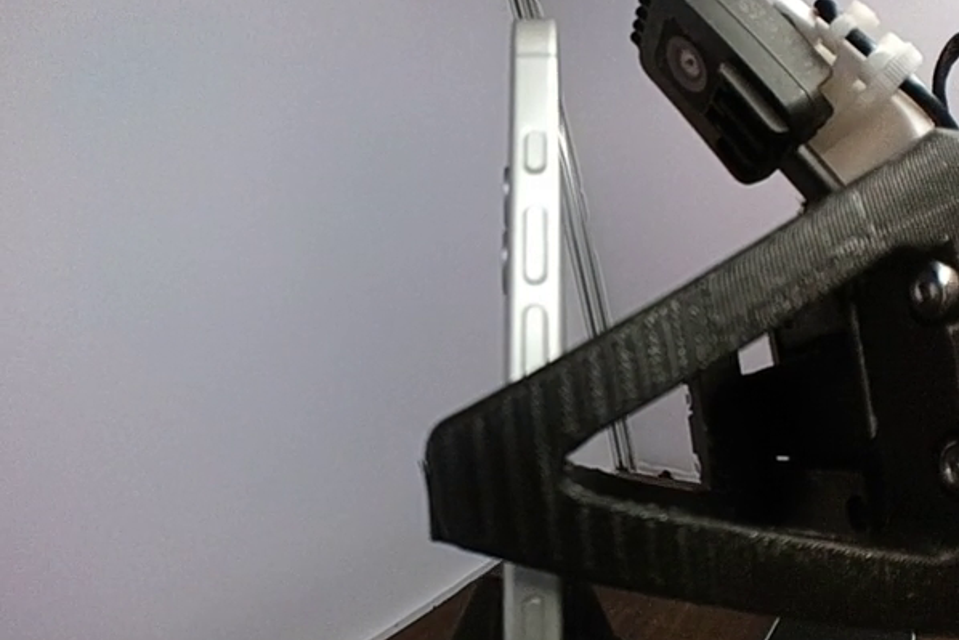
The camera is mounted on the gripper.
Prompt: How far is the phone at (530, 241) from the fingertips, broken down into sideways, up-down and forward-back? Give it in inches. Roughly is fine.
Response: 0 inches to the left; 3 inches up; 0 inches forward.

